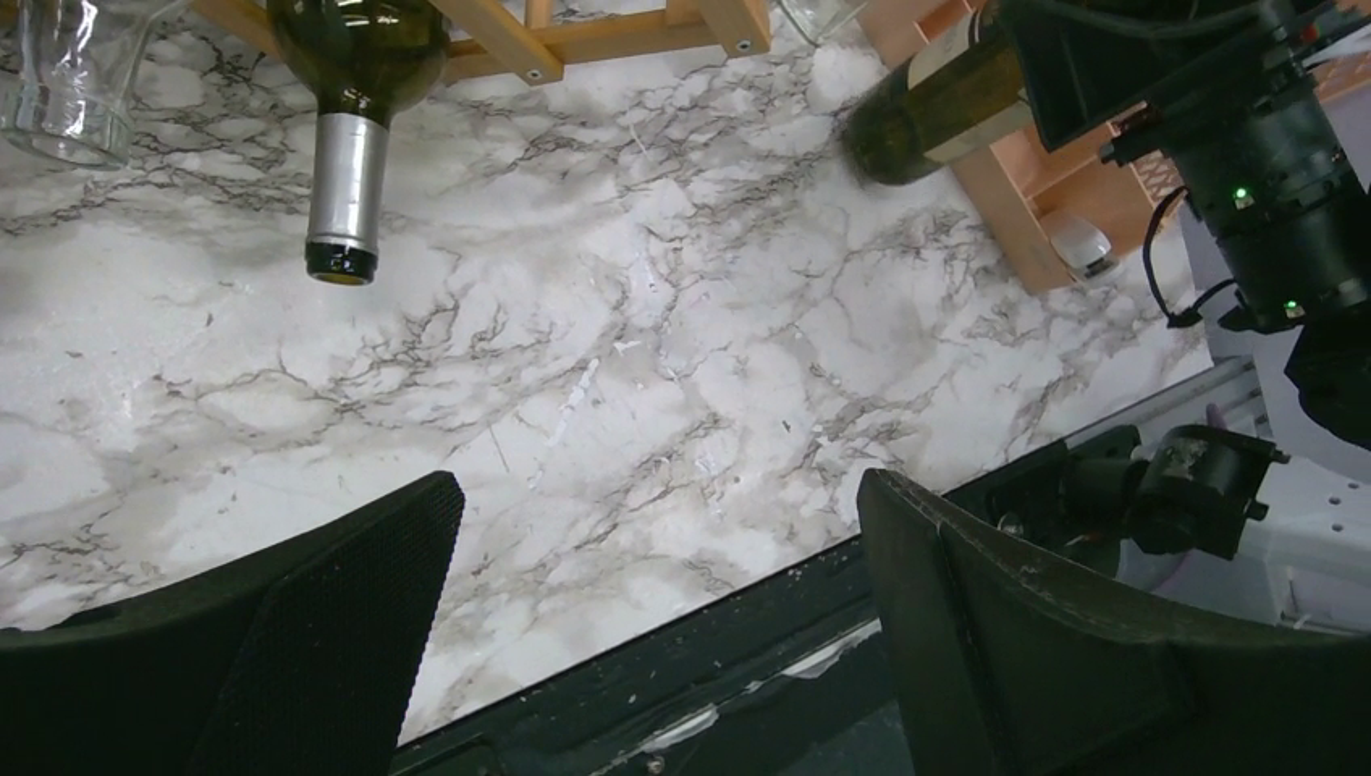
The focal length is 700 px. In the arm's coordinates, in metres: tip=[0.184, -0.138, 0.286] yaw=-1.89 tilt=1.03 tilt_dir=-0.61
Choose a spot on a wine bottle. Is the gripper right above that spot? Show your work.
Wine bottle: pixel (944, 105)
Spot straight below the gripper: (466, 471)
Error right in the picture: about 0.257 m
Error up in the picture: about 0.221 m
Picture right, in the arm's axes = (cos(yaw), sin(yaw)) = (cos(-1.89), sin(-1.89)) = (-0.314, -0.949)
Picture up, in the arm's axes = (-sin(yaw), cos(yaw)) = (0.949, -0.314)
Move = error right * picture right + error up * picture up = 0.257 * (-0.314, -0.949) + 0.221 * (0.949, -0.314) = (0.129, -0.313) m
Target = tip + move = (0.184, -0.138) + (0.129, -0.313) = (0.313, -0.451) m
Length of the move = sqrt(0.129^2 + (-0.313)^2) = 0.339 m
Lined up (within 0.02 m)? 0.339 >= 0.02, so no
